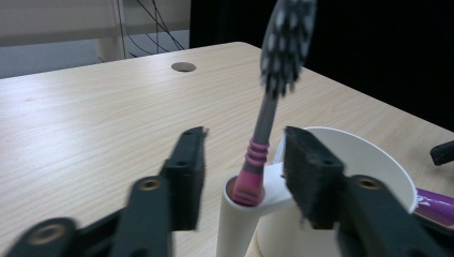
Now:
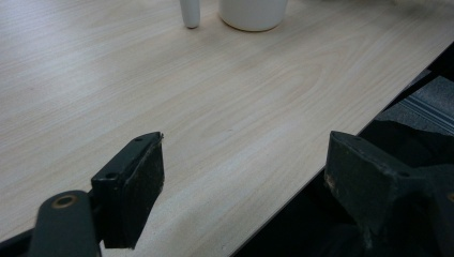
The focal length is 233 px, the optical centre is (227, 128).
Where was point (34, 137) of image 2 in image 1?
out of view
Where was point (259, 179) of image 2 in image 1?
out of view
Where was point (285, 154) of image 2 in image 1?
out of view
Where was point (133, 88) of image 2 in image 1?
out of view
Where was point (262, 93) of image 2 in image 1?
out of view
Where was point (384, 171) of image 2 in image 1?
on the gripper
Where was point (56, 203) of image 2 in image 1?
on the gripper
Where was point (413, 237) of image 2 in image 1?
on the gripper
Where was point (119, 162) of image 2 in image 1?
on the gripper
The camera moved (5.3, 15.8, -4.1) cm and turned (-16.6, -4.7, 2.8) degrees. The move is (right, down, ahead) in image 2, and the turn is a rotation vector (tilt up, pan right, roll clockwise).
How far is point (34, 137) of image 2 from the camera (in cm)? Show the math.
In image 1: out of view, so can't triangulate
Depth ≈ 15.1 cm
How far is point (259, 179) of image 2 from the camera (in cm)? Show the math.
In image 1: out of view, so can't triangulate
Depth ≈ 14.0 cm
